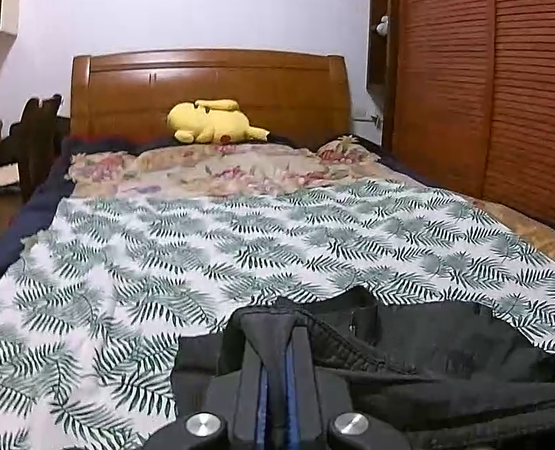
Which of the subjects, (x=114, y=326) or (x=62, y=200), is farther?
(x=62, y=200)

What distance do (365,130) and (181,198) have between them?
1.452 meters

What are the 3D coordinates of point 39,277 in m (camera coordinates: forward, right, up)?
(0.748, -0.473, -0.104)

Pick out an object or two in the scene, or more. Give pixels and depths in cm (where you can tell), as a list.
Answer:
- yellow plush toy (213, 122): 189.9 cm
- bed (158, 255): 88.6 cm
- black jacket (490, 372)

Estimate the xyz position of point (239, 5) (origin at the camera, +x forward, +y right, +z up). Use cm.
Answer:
(204.4, -20.0, 116.7)

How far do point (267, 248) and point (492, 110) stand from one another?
96.0cm

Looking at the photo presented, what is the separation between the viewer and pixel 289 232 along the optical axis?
1062 millimetres

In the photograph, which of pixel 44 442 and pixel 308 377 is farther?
pixel 44 442

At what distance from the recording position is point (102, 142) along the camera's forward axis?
1787mm

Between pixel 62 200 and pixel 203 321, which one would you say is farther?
pixel 62 200

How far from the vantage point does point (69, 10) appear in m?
1.806

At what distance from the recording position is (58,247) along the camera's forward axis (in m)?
0.906

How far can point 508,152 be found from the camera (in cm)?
125.4

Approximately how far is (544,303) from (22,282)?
3.337 ft

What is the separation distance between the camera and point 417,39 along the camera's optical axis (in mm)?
1724

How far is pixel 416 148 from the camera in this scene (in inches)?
71.45

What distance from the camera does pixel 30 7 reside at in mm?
1732

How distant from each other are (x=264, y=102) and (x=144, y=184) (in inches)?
36.17
